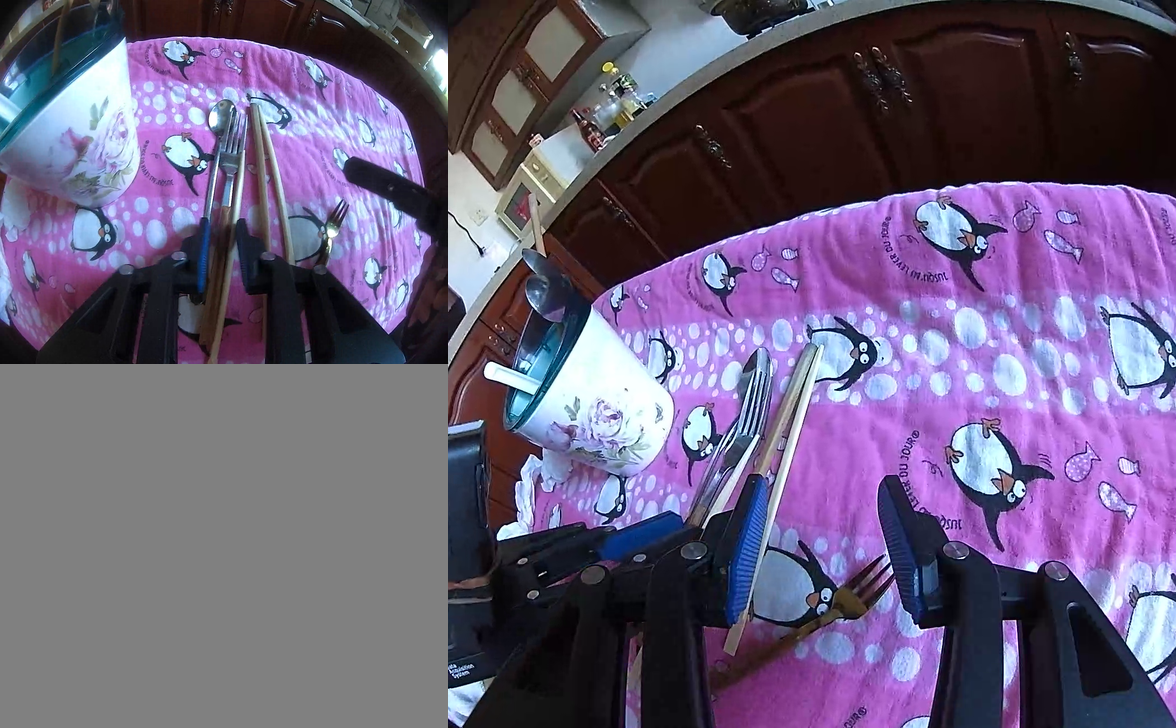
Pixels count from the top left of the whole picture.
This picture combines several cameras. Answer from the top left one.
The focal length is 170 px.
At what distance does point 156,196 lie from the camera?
0.443 ft

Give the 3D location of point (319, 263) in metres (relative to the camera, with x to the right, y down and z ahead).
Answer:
(0.088, 0.072, 0.125)

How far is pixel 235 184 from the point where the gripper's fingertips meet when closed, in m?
0.04

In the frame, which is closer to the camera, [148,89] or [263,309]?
[263,309]

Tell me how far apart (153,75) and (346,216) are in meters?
0.27

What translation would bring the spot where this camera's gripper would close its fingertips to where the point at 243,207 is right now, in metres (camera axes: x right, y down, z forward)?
(0.018, -0.015, 0.009)

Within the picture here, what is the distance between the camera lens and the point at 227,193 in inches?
5.58

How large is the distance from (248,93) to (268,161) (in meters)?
0.09

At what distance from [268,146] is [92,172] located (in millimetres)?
153

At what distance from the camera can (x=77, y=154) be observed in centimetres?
6.2

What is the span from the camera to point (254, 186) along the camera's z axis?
0.487ft

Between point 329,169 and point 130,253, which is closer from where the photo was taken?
point 130,253

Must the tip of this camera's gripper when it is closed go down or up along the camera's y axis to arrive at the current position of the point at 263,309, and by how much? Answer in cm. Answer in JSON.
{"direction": "down", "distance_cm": 6.3}

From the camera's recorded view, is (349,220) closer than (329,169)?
Yes

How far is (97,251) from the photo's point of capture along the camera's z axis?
10.7 cm

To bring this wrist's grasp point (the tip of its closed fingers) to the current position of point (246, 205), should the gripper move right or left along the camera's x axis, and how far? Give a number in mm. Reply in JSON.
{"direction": "right", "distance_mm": 21}

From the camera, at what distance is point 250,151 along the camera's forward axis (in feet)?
0.54

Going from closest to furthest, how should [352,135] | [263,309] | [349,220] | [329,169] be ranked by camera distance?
[263,309] → [349,220] → [329,169] → [352,135]

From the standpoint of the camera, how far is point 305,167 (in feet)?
0.54

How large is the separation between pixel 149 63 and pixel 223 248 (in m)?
0.22

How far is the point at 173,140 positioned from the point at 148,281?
0.417ft

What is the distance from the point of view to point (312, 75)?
0.612ft

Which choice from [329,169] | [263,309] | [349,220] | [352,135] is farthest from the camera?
[352,135]

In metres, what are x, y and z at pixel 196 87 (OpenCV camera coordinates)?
(-0.029, -0.113, 0.181)

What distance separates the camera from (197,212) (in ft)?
0.44

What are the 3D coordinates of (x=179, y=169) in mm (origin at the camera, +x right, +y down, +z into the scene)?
(-36, -12, 146)

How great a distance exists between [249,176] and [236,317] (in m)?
0.12
